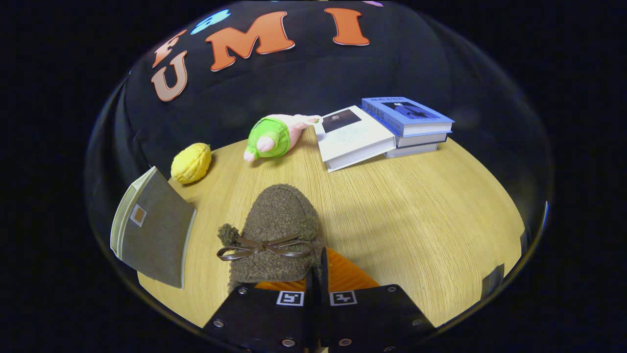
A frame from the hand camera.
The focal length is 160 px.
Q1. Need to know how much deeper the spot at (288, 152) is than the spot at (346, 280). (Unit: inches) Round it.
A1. approximately 14 inches

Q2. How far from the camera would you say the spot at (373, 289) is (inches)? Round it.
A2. approximately 3 inches

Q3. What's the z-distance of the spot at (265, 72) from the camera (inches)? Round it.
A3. approximately 18 inches

